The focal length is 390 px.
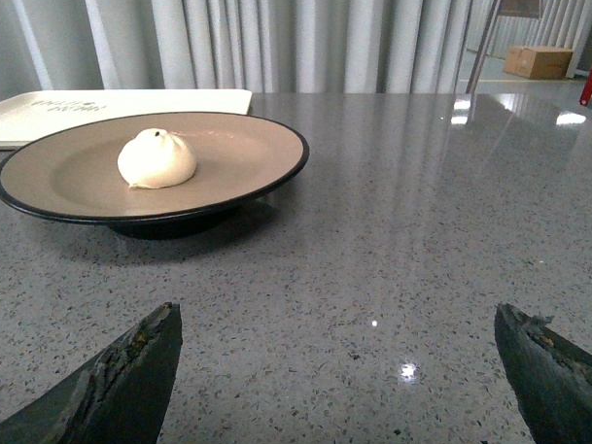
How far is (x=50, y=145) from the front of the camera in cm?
31.5

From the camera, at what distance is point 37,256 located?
0.259m

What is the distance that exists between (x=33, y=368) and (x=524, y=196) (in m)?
0.375

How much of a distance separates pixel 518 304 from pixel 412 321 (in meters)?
0.066

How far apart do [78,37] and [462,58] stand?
0.693m

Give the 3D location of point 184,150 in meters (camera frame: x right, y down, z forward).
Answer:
(-0.086, -0.056, 0.300)

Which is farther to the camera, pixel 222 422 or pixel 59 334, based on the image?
pixel 59 334

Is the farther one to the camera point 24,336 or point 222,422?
point 24,336

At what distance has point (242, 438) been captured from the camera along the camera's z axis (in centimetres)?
14.9

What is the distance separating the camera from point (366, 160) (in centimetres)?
41.9

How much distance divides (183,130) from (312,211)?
0.551 feet

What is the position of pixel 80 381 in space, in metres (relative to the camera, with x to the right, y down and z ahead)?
(-0.039, 0.029, 0.069)

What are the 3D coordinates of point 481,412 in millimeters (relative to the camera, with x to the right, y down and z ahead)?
(77, 79, 158)

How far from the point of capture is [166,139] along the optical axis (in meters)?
0.292

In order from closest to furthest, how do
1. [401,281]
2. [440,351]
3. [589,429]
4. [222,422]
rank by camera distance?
[589,429] < [222,422] < [440,351] < [401,281]

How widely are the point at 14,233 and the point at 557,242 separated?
39.7 centimetres

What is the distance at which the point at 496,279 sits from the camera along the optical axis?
23.7 centimetres

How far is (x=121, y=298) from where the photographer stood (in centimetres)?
22.1

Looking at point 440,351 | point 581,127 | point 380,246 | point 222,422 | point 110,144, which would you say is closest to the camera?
point 222,422

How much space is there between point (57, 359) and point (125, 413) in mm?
138

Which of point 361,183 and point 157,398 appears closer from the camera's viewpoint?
point 157,398

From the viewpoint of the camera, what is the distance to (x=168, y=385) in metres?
0.092

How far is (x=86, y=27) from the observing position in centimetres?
69.6
